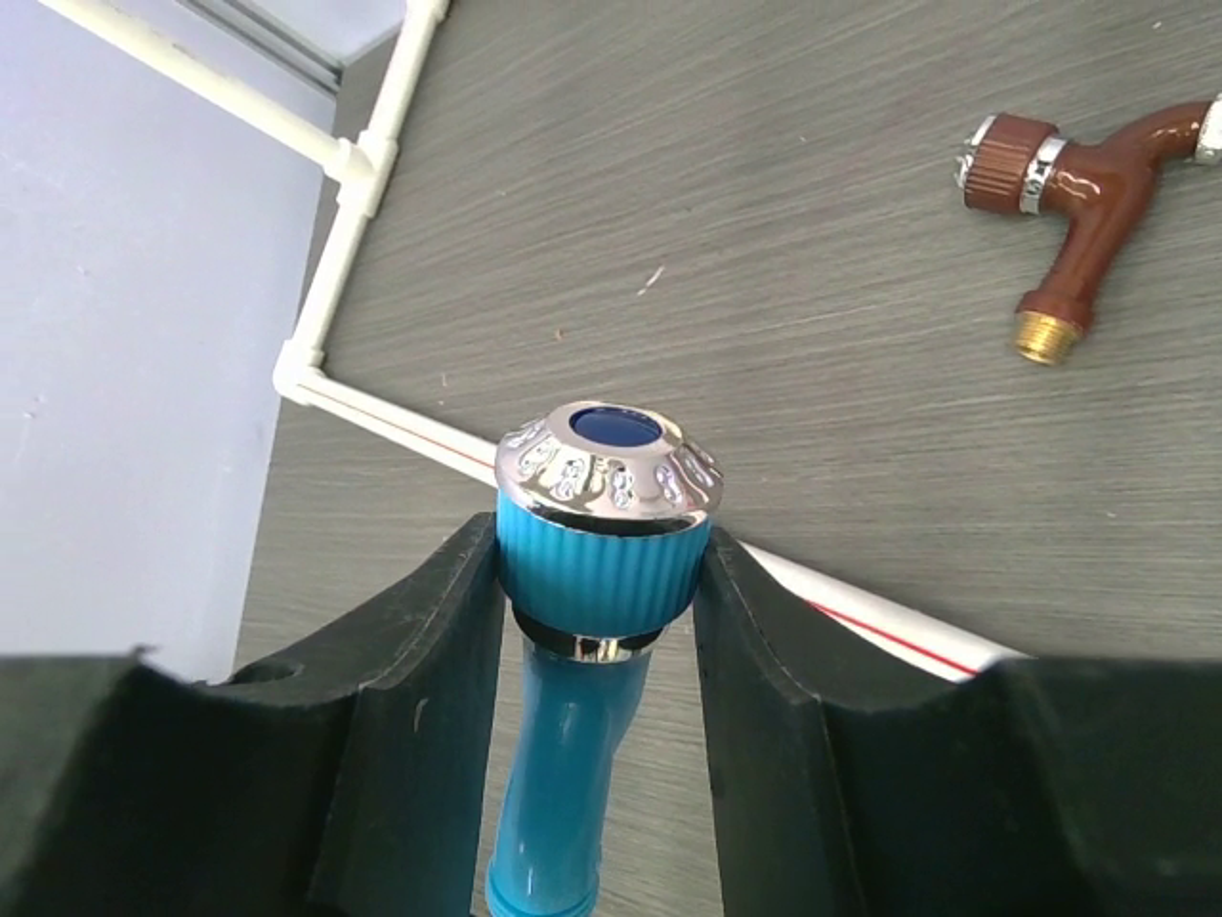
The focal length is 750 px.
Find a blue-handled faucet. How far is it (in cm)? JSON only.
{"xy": [608, 497], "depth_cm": 11.4}
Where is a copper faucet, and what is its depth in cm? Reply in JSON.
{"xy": [1020, 167], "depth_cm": 29.1}
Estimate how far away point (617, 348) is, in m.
0.448
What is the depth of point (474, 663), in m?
0.117
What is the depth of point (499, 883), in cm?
12.7
